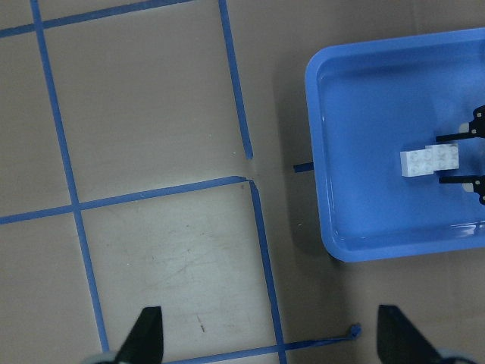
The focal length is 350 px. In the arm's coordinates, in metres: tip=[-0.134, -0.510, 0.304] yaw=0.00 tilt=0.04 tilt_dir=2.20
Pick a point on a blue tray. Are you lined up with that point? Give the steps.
Blue tray: pixel (383, 96)
Spot straight below the gripper: (259, 208)
Gap right in the picture ≈ 0.161 m
Gap up in the picture ≈ 0.147 m
Picture right, in the arm's axes = (cos(yaw), sin(yaw)) = (cos(0.00), sin(0.00)) = (1.000, 0.000)
Picture up, in the arm's axes = (-sin(yaw), cos(yaw)) = (0.000, 1.000)
Move = gap right * picture right + gap up * picture up = 0.161 * (1.000, 0.000) + 0.147 * (0.000, 1.000) = (0.161, 0.147) m
Goal = tip + move = (-0.134, -0.510) + (0.161, 0.147) = (0.027, -0.363) m
Length of the move = sqrt(0.161^2 + 0.147^2) = 0.218 m
Lined up (within 0.02 m)? 0.218 >= 0.02, so no
